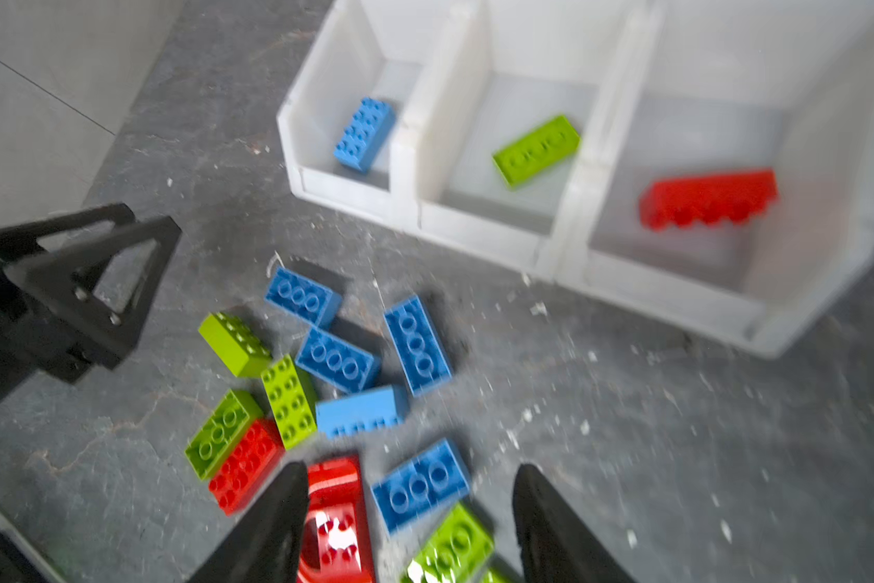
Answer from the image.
Prompt: Along the gripper's forward direction, how far do the fingertips have left to the studded blue brick at (372, 123)? Round it. Write numbers in words.
Response: twenty-nine centimetres

Prompt: Whether the lime green brick at (212, 446) is to the gripper's right. Reply YES or NO.
Response: NO

Prompt: What's the sideways correction so the jaws line up with the studded blue brick at (372, 123)? Round it. Write numbers in words.
Response: left by three centimetres

Prompt: how far forward must the claw go to be level with the lime green brick at (212, 446)
Round it. Write numbers in words.
Response: fourteen centimetres

